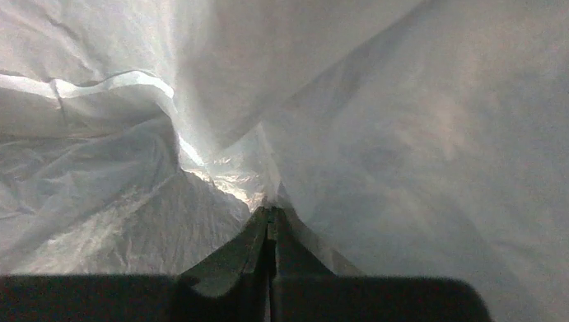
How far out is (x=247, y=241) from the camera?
0.103m

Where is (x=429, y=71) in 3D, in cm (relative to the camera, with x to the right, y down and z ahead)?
(5.4, -3.3, 13.2)

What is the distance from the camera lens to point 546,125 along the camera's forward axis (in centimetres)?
12.7

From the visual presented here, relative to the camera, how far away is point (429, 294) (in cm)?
3.2

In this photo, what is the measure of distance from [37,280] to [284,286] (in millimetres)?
24

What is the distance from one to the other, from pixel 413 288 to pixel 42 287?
35 mm

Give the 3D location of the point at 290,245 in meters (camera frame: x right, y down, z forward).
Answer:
(0.002, 0.024, 0.099)

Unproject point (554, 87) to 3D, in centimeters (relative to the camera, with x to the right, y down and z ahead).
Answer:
(9.6, -2.6, 12.5)

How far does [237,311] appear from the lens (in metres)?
0.050

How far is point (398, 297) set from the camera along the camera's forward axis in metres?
0.032

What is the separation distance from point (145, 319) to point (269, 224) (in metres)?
0.090

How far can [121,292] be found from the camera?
32mm

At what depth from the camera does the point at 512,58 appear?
12.6 centimetres

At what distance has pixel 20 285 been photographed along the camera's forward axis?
0.108ft

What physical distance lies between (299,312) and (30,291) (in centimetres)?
2.5

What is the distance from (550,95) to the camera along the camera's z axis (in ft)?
0.411
